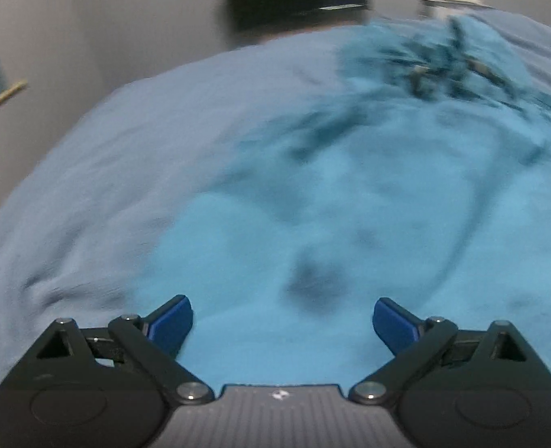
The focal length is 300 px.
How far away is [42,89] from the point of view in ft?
4.519

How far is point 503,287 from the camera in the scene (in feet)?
0.584

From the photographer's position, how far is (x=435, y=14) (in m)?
1.213

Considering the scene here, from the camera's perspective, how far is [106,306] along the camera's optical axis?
0.227m

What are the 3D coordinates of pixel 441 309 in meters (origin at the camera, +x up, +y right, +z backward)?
(-0.058, 0.114, -0.179)

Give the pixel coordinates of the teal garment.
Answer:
[334, 223]

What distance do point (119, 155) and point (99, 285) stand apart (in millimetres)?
312

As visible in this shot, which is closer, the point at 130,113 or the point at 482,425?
the point at 482,425

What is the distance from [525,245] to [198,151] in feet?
1.291

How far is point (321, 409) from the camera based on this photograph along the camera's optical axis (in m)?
0.055

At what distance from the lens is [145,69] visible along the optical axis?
1876 millimetres

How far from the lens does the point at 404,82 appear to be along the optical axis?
38.7 centimetres

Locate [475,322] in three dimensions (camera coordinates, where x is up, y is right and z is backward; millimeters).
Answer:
(-67, 137, -165)

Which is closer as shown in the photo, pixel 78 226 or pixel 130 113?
pixel 78 226

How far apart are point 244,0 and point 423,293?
1.809 metres

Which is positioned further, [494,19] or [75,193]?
[494,19]

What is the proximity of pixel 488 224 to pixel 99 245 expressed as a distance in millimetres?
382

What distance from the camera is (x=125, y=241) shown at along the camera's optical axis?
273 mm
